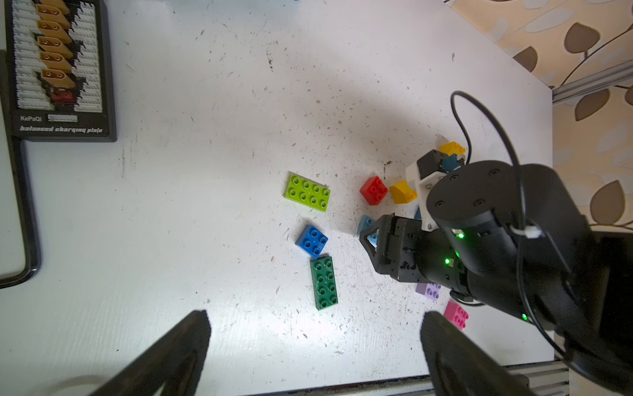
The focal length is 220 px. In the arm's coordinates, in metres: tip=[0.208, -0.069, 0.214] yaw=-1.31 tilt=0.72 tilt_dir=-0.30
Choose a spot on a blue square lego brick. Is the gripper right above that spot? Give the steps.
Blue square lego brick: at (311, 241)
Where the gripper would land: (247, 261)
Gap right in the picture: about 0.080 m
Gap up in the picture: about 0.022 m
Picture right, in the arm's axes = (cos(yaw), sin(yaw)) = (cos(-1.31), sin(-1.31)) = (0.258, -0.966)
Picture up, in the arm's axes = (-sin(yaw), cos(yaw)) = (0.966, 0.258)
Move = gap right * picture right + gap up * picture up = 0.080 * (0.258, -0.966) + 0.022 * (0.966, 0.258) = (0.042, -0.072) m
Goal = tip + move = (0.208, -0.069) + (0.042, -0.072) = (0.250, -0.141) m
Length of the move = sqrt(0.042^2 + (-0.072)^2) = 0.083 m
Lined up (within 0.02 m)? 0.083 >= 0.02, so no
